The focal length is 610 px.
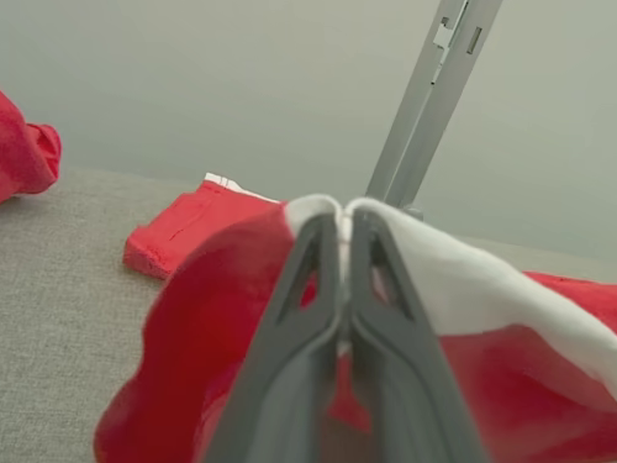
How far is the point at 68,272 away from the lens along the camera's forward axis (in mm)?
314

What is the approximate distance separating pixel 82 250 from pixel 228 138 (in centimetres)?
43.0

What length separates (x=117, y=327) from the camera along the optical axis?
29.2cm

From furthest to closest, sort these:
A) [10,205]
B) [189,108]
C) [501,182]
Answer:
[501,182], [189,108], [10,205]

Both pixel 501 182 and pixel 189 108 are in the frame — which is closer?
pixel 189 108

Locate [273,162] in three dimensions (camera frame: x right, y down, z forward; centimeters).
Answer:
(-4.6, -9.0, 77.5)

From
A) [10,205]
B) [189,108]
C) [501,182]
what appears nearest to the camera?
[10,205]

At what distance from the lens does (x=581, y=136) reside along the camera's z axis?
84.0 cm

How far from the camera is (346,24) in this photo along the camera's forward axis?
69.7 centimetres

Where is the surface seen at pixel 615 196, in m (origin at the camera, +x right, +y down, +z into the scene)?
(0.465, -0.053, 0.904)

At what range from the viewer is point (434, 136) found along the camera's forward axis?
0.803m

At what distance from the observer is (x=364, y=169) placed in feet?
2.651

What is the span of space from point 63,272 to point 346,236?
0.256 meters

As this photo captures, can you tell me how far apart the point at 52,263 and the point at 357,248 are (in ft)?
0.873

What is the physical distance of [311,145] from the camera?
0.771m

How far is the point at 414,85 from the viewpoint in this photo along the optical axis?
0.756 m

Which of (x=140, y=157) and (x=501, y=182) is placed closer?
(x=140, y=157)

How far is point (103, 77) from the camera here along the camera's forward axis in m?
0.676

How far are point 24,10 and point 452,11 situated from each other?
1.584ft

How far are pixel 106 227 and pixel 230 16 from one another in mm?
389

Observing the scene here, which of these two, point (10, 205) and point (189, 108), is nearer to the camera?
point (10, 205)

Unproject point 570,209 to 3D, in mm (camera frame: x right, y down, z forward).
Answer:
(396, -35, 904)

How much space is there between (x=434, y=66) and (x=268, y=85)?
212 mm
